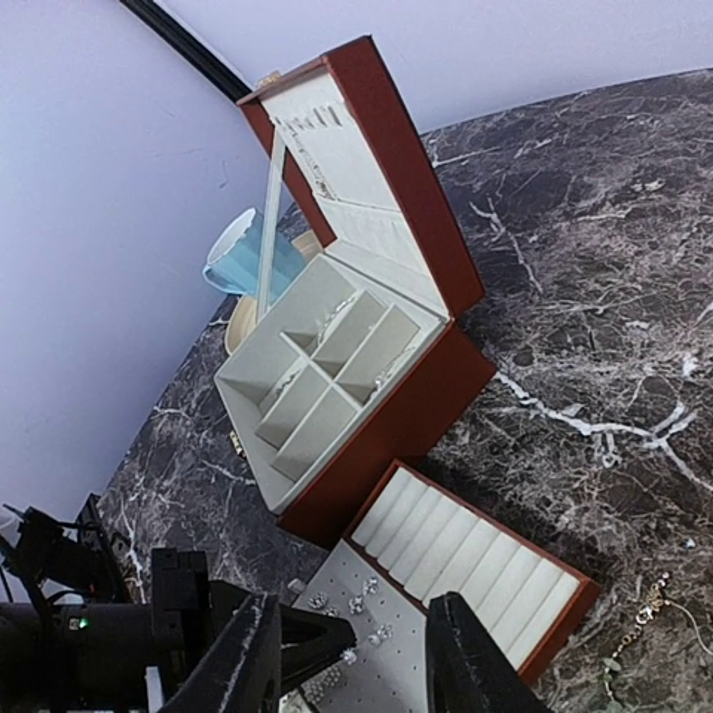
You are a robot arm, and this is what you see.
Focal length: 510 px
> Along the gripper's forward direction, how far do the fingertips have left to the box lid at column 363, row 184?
About 0.303 m
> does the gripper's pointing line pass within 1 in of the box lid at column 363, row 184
Nope
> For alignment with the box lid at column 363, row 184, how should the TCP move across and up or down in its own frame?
0.007 m right, 0.048 m up
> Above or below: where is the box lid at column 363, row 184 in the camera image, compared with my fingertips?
Above
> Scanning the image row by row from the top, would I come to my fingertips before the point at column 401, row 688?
Yep
